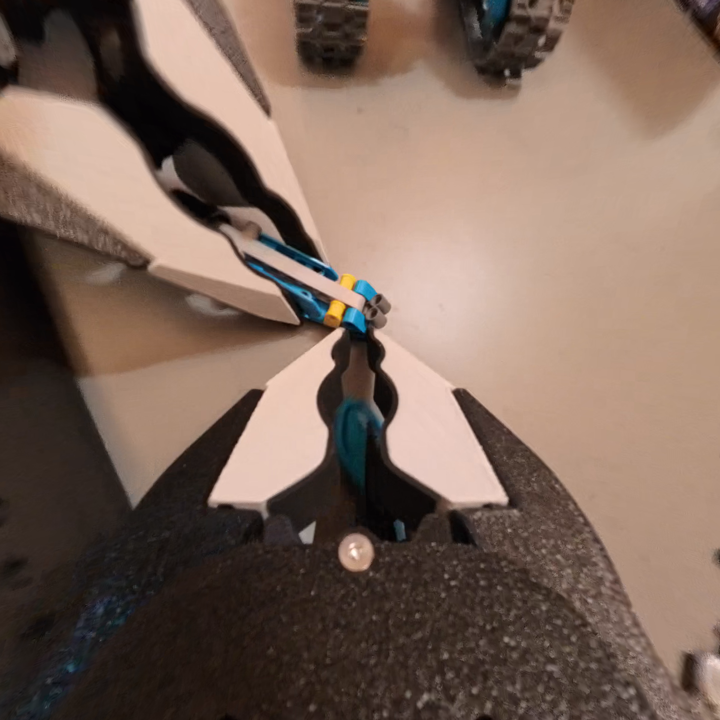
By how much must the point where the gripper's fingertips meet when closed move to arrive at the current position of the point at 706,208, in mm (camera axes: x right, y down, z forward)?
(246, -92, 61)

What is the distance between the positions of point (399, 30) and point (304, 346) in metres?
0.222

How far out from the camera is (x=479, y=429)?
0.080 metres

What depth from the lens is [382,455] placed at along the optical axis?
0.073m

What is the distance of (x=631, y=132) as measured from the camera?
0.215 meters

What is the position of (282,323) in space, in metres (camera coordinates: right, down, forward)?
(-0.039, -0.018, 0.151)

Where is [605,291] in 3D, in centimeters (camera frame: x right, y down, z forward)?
(15.1, -4.2, 18.7)

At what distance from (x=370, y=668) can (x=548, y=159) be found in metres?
0.264

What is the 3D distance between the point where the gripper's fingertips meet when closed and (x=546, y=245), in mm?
133

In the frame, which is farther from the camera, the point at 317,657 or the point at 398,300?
the point at 398,300

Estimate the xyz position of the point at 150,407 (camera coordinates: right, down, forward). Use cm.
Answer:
(-9.3, 2.1, 13.4)

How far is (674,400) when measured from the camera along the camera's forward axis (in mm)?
180

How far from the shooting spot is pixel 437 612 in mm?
45

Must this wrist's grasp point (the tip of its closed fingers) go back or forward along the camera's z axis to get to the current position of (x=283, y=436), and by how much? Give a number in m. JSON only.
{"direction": "back", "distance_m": 0.074}

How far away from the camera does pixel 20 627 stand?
0.097 meters

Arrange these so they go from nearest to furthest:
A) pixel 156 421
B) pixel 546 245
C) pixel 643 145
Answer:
pixel 156 421 < pixel 546 245 < pixel 643 145

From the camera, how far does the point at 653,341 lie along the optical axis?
0.609 ft

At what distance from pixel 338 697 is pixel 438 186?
0.211 meters

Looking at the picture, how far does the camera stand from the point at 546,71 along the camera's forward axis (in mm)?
213

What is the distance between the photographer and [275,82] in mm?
177

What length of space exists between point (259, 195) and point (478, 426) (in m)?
0.113

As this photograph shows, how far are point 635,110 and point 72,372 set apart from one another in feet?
1.265

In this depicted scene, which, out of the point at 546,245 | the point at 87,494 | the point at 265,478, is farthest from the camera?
the point at 546,245

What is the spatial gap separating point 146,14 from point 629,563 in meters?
0.291

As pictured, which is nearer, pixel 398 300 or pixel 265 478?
pixel 265 478

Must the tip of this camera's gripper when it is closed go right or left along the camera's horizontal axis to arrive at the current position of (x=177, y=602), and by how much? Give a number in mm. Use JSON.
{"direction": "left", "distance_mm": 27}

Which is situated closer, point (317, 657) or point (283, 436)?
point (317, 657)
